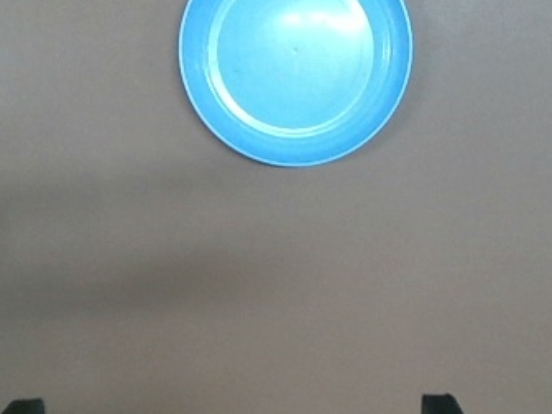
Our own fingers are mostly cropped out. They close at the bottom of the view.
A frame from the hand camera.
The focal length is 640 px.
Question for the scene: gripper goes 20 cm ahead in its facing direction — is the light-blue plate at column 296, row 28 still beyond it? Yes or no? Yes.
State the lateral offset of the light-blue plate with respect to the gripper tips. Report lengths in centimeters. Reply in plain English. Measured left/right from the fingertips, the light-blue plate sits 3.2 cm right.
Vertical offset of the light-blue plate w.r.t. gripper axis, gripper frame. Report lengths in centimeters. Reply in plain English. In the wrist camera image, the vertical offset of the light-blue plate from the gripper's pointing line is 14.0 cm up.
